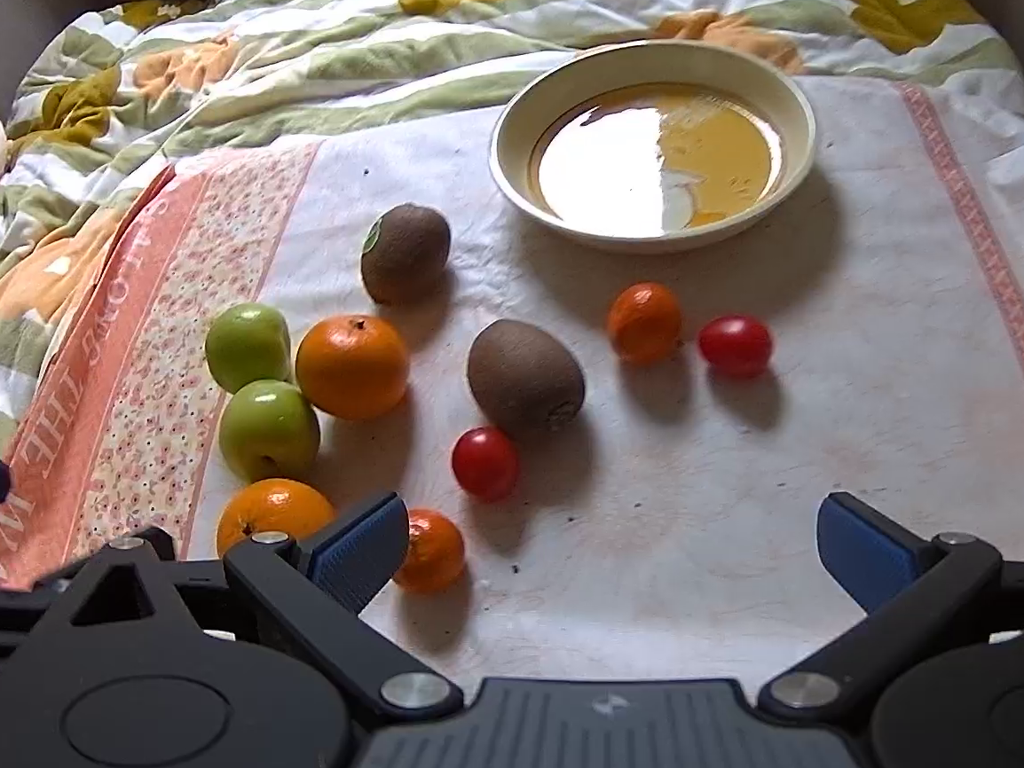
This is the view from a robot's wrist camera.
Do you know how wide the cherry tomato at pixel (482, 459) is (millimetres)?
29 millimetres
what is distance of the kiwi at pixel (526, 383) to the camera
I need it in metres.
0.287 metres
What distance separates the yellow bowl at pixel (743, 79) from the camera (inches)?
16.3 inches
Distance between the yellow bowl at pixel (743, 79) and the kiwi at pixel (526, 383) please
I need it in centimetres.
26.5 centimetres
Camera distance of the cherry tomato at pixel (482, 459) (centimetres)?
27.7 centimetres
